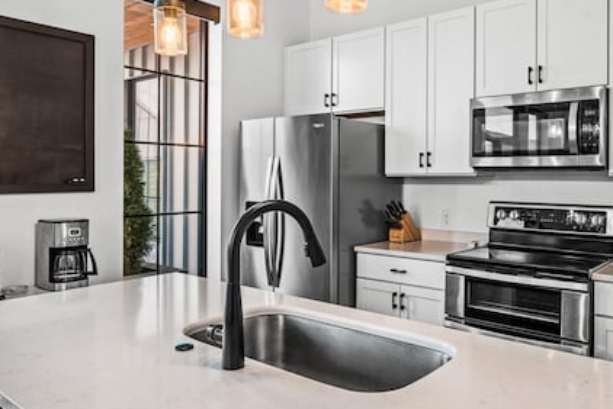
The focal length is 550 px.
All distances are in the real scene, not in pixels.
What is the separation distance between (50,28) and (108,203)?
97cm

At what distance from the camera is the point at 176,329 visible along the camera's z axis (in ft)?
5.43

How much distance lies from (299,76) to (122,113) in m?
1.37

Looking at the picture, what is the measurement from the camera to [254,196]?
377 centimetres

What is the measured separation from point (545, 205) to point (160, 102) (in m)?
2.49

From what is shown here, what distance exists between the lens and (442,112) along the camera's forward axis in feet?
10.8

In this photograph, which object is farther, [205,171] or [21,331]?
[205,171]

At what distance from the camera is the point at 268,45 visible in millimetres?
4146

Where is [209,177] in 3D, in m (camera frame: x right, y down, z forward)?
(-0.66, -0.19, 3.92)

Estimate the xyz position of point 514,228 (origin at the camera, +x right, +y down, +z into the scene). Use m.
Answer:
(1.25, 0.14, 3.20)

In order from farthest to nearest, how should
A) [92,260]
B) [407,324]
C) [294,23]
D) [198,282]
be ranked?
[294,23]
[92,260]
[198,282]
[407,324]

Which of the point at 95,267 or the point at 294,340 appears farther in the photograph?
the point at 95,267

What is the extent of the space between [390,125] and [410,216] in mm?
662

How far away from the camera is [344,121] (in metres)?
3.36

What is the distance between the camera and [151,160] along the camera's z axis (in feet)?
11.9

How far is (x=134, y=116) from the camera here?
3.54 m

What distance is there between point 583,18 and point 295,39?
7.50 ft

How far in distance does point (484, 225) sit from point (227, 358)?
99.1 inches

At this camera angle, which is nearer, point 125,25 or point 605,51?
point 605,51

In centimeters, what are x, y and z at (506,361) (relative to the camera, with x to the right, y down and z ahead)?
(47, 37, 128)

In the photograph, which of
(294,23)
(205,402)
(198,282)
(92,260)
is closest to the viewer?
(205,402)

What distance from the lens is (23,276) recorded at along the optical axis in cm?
292

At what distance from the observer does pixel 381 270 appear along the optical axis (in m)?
3.31
